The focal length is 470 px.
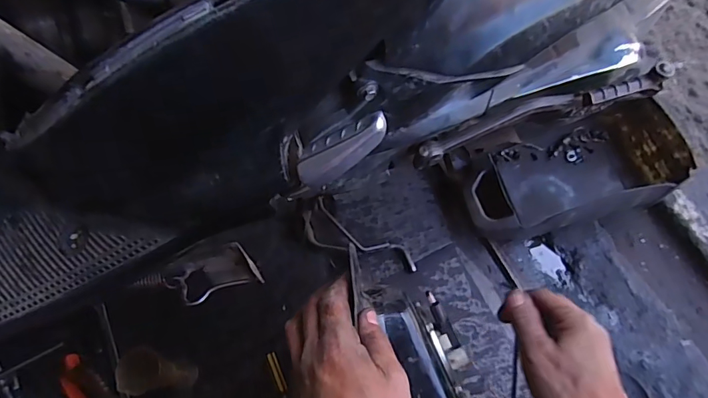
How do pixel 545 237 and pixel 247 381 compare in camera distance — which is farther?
pixel 545 237

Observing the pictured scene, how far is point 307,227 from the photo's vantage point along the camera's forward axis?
70.5cm

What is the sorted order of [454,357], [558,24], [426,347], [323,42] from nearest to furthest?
[323,42] < [558,24] < [426,347] < [454,357]

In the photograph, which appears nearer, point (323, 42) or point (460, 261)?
point (323, 42)

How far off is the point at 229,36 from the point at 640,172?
0.748 m

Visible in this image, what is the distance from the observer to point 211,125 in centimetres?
30.3

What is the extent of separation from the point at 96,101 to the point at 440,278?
0.526 m

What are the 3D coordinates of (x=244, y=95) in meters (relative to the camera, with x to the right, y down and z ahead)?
(-0.067, -0.063, 0.284)

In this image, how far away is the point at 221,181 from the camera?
1.122 ft

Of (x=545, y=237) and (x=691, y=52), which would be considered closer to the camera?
(x=545, y=237)

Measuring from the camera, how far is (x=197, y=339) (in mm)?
661

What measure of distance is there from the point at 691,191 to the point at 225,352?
77.1 centimetres

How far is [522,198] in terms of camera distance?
759 millimetres

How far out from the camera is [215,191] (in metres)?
0.347

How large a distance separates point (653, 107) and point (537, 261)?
0.968 ft

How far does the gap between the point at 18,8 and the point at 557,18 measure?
38.9 cm

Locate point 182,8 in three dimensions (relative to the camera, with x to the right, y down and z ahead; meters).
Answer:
(-0.087, -0.097, 0.238)

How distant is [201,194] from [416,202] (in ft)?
1.447

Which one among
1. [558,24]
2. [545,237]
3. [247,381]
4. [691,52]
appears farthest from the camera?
[691,52]

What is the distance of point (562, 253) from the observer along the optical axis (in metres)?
0.737

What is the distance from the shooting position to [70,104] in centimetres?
29.1

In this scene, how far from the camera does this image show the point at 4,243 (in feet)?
1.428

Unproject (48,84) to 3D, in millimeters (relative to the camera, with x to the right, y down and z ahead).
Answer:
(-202, -76, 309)
